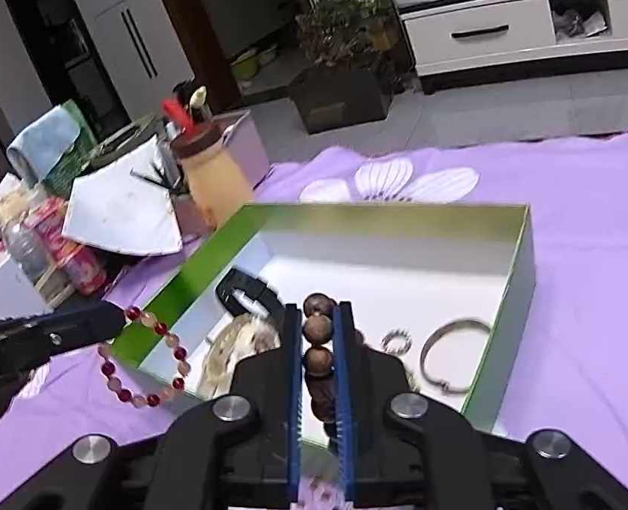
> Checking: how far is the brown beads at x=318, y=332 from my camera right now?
0.116 metres
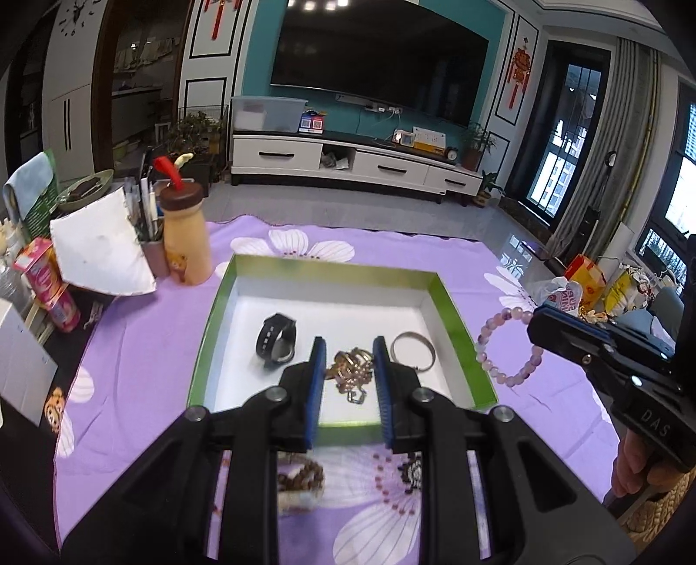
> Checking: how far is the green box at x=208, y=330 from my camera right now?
0.222 metres
